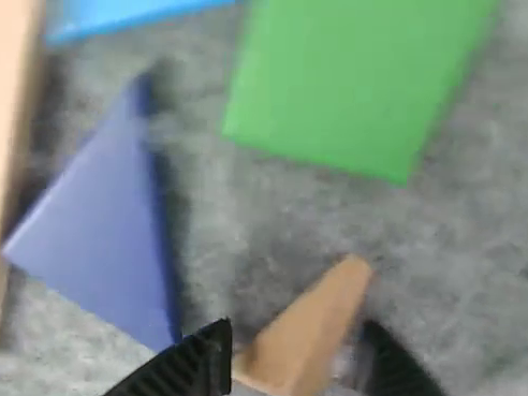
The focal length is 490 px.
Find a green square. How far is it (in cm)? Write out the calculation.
Pixel: (354, 81)
Opposite edges: (242, 42), (451, 92)
Apparent span = √((451 − 242)² + (92 − 42)²) = 215 px
Physical span ≈ 3.3 cm
Distance = focal length × physical span / apparent span = 490 × 3.3 / 215 = 7.5 cm
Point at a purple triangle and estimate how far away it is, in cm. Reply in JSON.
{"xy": [103, 237], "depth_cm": 9.7}
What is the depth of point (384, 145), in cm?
8.1
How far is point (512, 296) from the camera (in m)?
0.105
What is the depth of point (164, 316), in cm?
10.7
